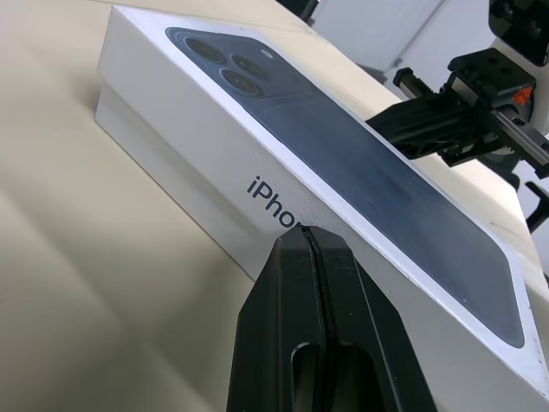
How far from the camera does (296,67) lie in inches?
7.35

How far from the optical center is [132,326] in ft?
0.309

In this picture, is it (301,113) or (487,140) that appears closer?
(301,113)

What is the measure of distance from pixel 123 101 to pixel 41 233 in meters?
0.056

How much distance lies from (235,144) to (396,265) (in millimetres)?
59

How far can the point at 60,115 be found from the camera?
5.48 inches

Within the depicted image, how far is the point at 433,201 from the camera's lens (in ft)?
0.510

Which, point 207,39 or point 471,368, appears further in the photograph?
point 207,39

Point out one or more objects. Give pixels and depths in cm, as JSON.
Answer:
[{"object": "printed lettering", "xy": [274, 198], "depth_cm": 10.4}]

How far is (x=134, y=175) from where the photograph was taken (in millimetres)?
134

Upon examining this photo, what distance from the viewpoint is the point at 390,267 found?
95 mm

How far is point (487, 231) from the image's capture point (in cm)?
16.6

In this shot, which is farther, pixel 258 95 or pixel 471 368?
pixel 258 95

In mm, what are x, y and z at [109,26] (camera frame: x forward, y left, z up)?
(117, 57, 63)

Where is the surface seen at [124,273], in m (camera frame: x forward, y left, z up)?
(0.104, 0.047, -0.021)

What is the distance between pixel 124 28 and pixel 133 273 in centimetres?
8.3

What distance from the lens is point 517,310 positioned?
0.119 meters

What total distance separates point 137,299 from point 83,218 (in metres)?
0.034
